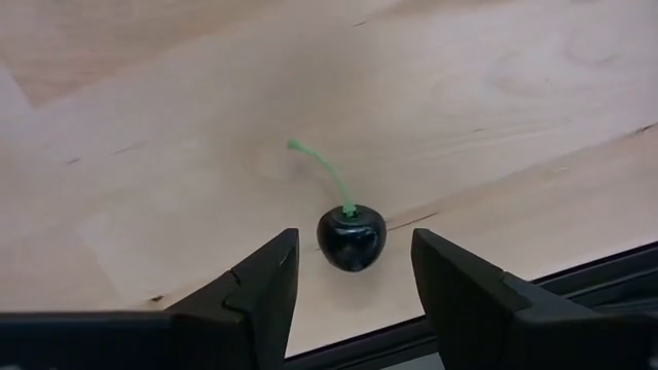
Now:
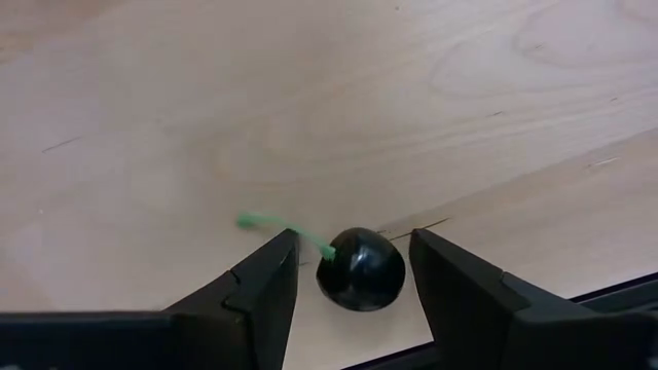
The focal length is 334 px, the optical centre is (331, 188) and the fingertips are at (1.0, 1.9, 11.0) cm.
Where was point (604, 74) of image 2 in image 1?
[558, 102]
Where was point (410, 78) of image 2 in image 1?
[412, 101]
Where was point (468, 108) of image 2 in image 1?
[456, 125]
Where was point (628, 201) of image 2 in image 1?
[577, 202]
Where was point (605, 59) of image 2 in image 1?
[559, 90]
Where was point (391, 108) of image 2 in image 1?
[396, 124]
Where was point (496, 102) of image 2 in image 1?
[478, 121]
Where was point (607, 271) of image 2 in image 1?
[562, 257]
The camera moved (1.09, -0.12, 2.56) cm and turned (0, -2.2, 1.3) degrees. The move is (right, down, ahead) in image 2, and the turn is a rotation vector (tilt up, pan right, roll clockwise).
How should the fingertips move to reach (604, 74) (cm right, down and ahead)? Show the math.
Same point in image 1: (558, 102)
Lens distortion: small
Corrected for the turn = (558, 102) rotated by (0, 2.2, -1.3) degrees = (575, 94)
Parallax in x = 575 − 604 = -29 px
Pixels from centre = 575 − 331 = 244 px
Depth = (focal length × move right − pixels from centre × move ahead) ÷ parallax = (334 × 1.09 − 244 × 2.56) ÷ (-29) = (364.06 − 624.64) ÷ (-29) = -260.58 ÷ (-29) = 9.0 cm
Right of the camera = (x − centre x) × depth ÷ focal length = (604 − 331) × 9.0 ÷ 334 = 7.4 cm
Down from the camera = (y − centre y) × depth ÷ focal length = (74 − 188) × 9.0 ÷ 334 = -3.1 cm
From the fingertips = (right, down, depth) − fingertips = (7.4, -3.1, 9.0) − (1.0, 1.9, 11.0) = (6.4, -5.0, -2.0) cm
Between the fingers? no
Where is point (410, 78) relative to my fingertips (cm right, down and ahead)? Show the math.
Same point in image 1: (412, 101)
Lens distortion: small
Corrected for the turn = (412, 101) rotated by (0, 2.2, -1.3) degrees = (424, 98)
Parallax in y = 98 − 78 = 20 px
Pixels from centre = 98 − 188 = -90 px
Depth = (focal length × move down − pixels from centre × move ahead) ÷ parallax = (334 × (-0.12) − (-90) × 2.56) ÷ 20 = (-40.08 − (-230.4)) ÷ 20 = 190.32 ÷ 20 = 9.5 cm
Right of the camera = (x − centre x) × depth ÷ focal length = (410 − 331) × 9.5 ÷ 334 = 2.2 cm
Down from the camera = (y − centre y) × depth ÷ focal length = (78 − 188) × 9.5 ÷ 334 = -3.1 cm
From the fingertips = (right, down, depth) − fingertips = (2.2, -3.1, 9.5) − (1.0, 1.9, 11.0) = (1.2, -5.0, -1.5) cm
Between the fingers? no
